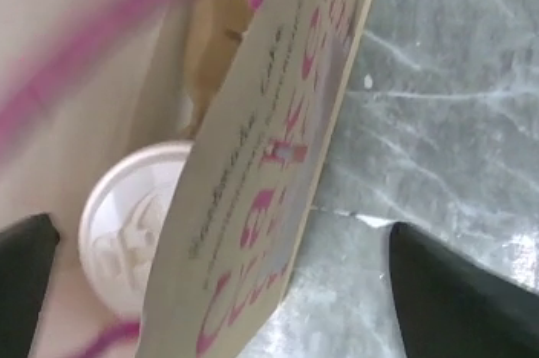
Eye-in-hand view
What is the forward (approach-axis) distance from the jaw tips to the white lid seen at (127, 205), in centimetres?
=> 6.8
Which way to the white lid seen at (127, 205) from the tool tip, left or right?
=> left
